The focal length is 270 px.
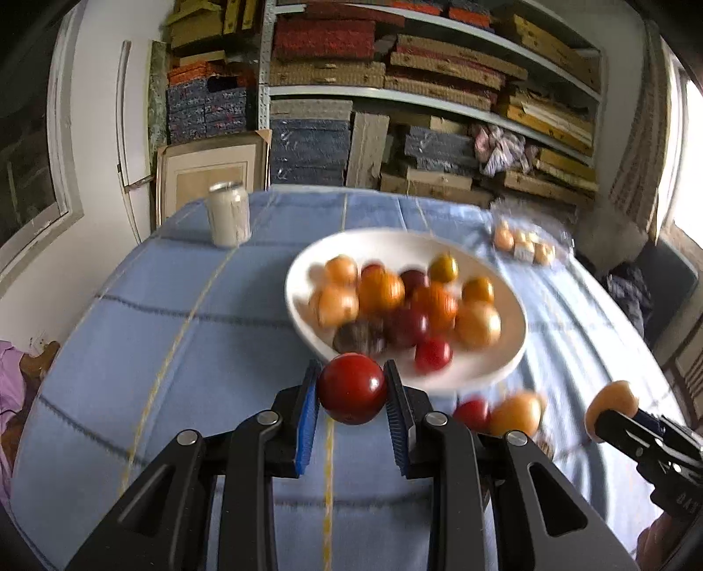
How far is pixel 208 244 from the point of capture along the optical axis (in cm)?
37.1

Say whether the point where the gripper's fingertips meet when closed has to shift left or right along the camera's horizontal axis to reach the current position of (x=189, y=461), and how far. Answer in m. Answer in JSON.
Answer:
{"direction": "left", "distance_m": 0.045}

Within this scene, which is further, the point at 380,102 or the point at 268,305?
the point at 380,102

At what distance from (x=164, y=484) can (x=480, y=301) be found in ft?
0.97

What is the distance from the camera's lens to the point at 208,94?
3.133 ft

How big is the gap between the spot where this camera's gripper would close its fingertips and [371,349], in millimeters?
82

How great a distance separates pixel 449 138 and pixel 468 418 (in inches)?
52.60

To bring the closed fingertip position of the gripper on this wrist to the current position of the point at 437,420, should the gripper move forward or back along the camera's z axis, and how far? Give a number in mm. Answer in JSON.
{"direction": "back", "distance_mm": 54}

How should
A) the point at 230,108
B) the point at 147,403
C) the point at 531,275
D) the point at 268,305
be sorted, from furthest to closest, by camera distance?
the point at 230,108, the point at 531,275, the point at 268,305, the point at 147,403

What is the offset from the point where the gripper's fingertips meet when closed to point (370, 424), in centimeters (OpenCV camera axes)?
(1.3, 6.0, 5.8)

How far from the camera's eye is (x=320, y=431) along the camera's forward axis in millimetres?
182

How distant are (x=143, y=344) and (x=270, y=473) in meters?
0.24

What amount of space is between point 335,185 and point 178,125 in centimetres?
99.6

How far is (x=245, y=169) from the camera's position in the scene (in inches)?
43.02

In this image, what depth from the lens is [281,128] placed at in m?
1.08

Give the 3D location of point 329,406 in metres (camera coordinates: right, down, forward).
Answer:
(-0.010, 0.043, 0.103)

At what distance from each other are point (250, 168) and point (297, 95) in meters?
0.43

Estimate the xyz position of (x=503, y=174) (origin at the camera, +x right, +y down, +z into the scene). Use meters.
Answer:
(0.733, -0.611, 1.069)

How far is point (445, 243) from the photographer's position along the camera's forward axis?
0.36 meters

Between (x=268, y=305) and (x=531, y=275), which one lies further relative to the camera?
(x=531, y=275)

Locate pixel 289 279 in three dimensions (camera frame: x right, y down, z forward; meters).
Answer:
(-0.062, -0.020, 0.258)

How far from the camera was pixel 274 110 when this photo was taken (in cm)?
102.8

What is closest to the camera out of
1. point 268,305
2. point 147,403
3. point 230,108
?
point 147,403

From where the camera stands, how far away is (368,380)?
102mm

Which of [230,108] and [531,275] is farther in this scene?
[230,108]

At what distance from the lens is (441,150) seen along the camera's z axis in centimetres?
113.3

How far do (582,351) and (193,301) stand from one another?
49.2 cm
